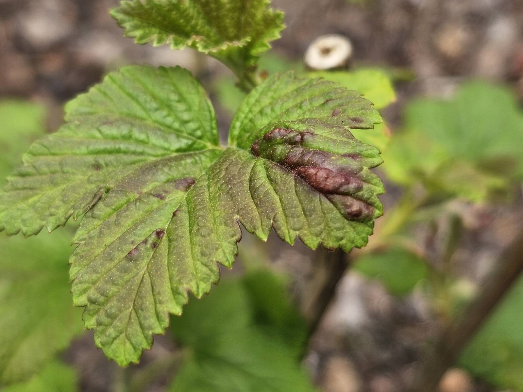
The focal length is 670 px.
Teleop here, how wide is the plant stem seen at (323, 286) so I can set the jaws?
Maybe 0.007 m.
Before I go further, how long is the white round object?
That's around 0.010 m.
Could you estimate how far the white round object is from the camera?
The depth is 0.140 m.
